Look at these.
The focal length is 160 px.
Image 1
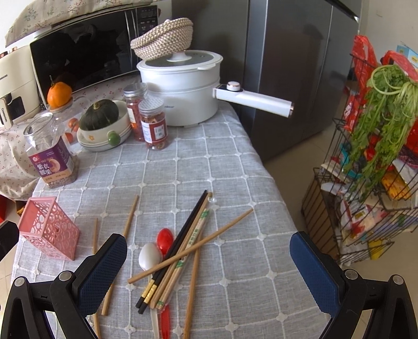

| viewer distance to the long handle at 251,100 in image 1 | 458 mm |
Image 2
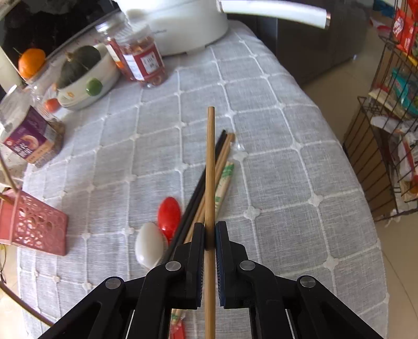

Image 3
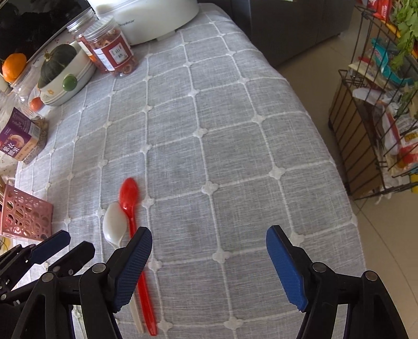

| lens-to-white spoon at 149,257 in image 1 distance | 275 mm |
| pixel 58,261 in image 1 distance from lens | 251 mm |
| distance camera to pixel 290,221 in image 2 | 184 mm |
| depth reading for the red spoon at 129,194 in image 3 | 214 mm |
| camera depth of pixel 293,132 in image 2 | 229 mm |
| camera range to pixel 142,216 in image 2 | 217 mm |
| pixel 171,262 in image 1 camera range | 271 mm |
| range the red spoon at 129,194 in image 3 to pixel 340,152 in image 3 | 531 mm |
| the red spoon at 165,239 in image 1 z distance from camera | 305 mm |
